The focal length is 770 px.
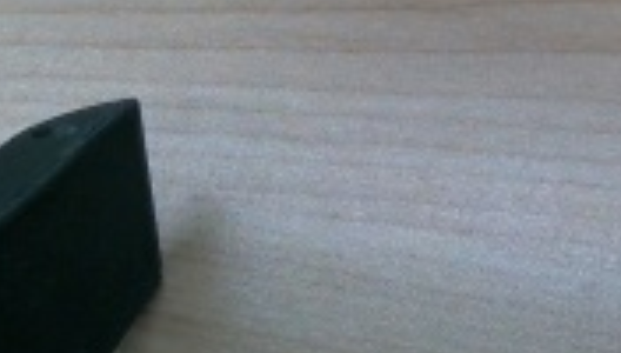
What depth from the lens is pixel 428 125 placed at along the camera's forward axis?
0.343 feet

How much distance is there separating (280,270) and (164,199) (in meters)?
0.02

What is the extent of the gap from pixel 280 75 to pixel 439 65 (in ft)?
0.07

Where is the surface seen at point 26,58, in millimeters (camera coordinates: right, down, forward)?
(-40, -18, 119)

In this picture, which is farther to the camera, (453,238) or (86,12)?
(86,12)

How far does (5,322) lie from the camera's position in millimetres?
68

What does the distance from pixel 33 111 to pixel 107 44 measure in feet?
0.04

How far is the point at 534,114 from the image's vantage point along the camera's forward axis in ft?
0.34

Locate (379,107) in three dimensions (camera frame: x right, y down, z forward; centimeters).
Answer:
(1.0, -1.0, 10.7)

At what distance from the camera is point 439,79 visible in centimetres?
10.7

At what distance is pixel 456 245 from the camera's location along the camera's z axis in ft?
0.32

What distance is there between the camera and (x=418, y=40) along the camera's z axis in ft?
0.36

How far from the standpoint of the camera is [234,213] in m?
0.10

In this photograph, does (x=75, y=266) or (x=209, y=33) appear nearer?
(x=75, y=266)

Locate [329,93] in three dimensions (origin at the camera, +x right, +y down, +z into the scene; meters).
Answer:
(0.003, -0.012, 0.109)

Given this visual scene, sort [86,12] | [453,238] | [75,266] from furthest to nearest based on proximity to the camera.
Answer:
[86,12]
[453,238]
[75,266]

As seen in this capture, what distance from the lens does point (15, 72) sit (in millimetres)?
119

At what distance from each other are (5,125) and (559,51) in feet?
0.26

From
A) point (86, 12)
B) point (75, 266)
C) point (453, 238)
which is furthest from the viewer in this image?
point (86, 12)

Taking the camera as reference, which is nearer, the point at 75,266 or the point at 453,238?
the point at 75,266

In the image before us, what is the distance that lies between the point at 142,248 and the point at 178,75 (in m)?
0.03

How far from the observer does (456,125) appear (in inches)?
4.09

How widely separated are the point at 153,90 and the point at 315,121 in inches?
0.94
